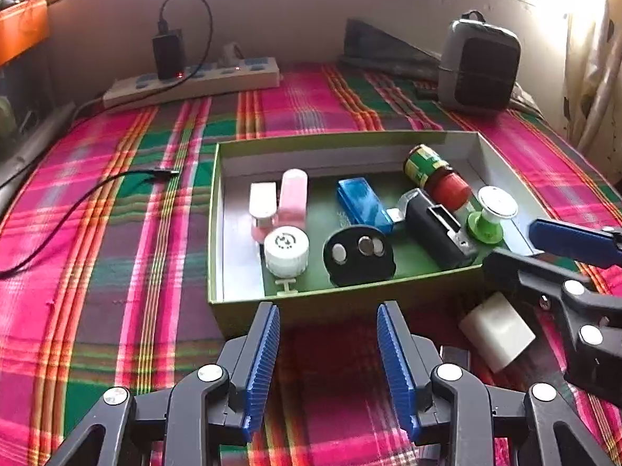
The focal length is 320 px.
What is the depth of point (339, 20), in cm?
45.3
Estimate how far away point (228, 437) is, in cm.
6.4
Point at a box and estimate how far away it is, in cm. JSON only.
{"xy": [240, 281], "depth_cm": 19.3}
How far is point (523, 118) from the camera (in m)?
0.44
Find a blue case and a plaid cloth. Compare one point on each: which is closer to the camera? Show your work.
Blue case: pixel (357, 196), depth ≈ 23.1 cm
Plaid cloth: pixel (111, 307), depth ≈ 17.2 cm
Depths: 17.2 < 23.1
Answer: plaid cloth
